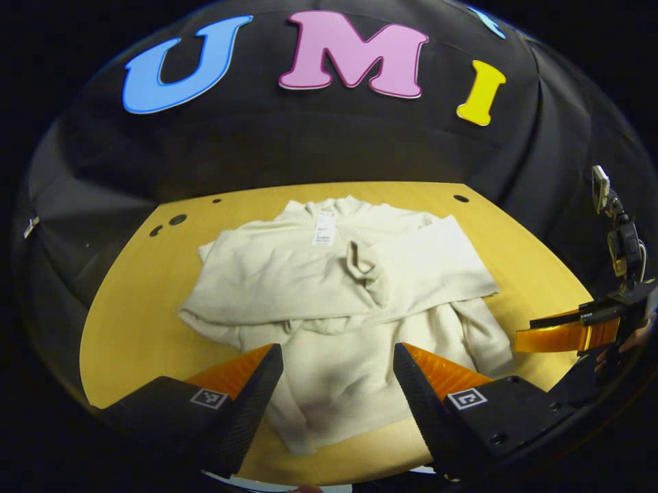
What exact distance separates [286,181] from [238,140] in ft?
0.644

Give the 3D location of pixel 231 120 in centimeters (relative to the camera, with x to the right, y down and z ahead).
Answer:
(-23.3, -33.7, 39.8)

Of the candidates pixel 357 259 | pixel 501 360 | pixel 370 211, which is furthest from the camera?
pixel 370 211

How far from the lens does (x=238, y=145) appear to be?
46.4 cm

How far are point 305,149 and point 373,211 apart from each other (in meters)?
0.262

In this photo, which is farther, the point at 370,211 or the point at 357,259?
the point at 370,211

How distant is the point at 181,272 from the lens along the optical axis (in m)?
0.335

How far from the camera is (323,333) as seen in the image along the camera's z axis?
0.240m

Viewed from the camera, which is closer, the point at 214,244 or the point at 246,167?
the point at 214,244

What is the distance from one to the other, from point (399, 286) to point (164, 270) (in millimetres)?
424

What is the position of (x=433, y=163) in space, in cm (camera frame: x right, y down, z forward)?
(33.0, -30.4, 60.1)

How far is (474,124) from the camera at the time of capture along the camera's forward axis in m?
0.479

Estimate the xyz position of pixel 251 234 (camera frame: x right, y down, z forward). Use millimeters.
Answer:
(-146, -26, 394)

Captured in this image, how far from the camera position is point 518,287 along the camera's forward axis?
0.935ft

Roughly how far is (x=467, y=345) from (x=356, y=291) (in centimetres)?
16.7

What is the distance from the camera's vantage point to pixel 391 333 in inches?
9.30

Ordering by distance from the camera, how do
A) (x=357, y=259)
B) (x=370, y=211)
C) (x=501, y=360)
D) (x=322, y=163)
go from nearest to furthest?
(x=501, y=360) → (x=357, y=259) → (x=370, y=211) → (x=322, y=163)

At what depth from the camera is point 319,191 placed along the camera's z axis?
58.6 centimetres

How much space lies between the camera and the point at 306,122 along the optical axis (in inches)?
17.76

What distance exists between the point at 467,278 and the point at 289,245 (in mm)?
303

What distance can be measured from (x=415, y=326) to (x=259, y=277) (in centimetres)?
22.3

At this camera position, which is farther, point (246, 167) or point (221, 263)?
point (246, 167)

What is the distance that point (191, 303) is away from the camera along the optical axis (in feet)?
0.804
